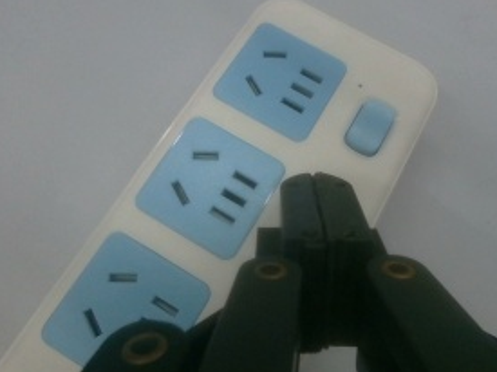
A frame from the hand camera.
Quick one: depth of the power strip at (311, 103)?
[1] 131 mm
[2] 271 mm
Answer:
1
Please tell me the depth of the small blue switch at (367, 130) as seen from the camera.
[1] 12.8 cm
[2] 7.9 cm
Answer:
1
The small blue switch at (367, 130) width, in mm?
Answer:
11 mm
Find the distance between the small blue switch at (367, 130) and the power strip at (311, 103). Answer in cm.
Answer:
2.0 cm
